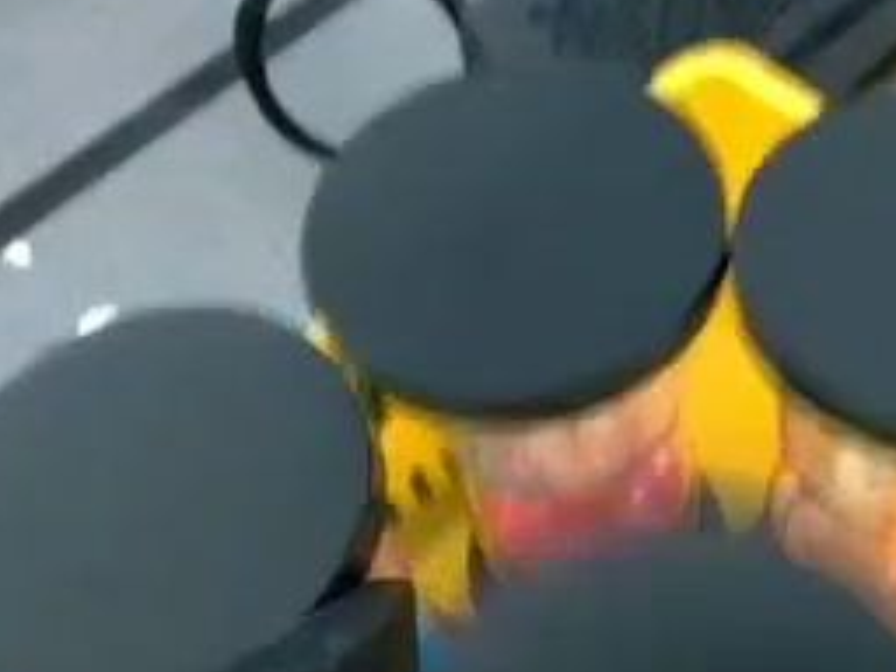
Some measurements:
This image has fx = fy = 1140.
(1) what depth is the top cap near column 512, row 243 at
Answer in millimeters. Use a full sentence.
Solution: From the lens, the top cap near column 512, row 243 is about 118 millimeters away.
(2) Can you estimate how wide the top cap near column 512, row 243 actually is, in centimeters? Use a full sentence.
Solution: The width of the top cap near column 512, row 243 is 4.4 centimeters.
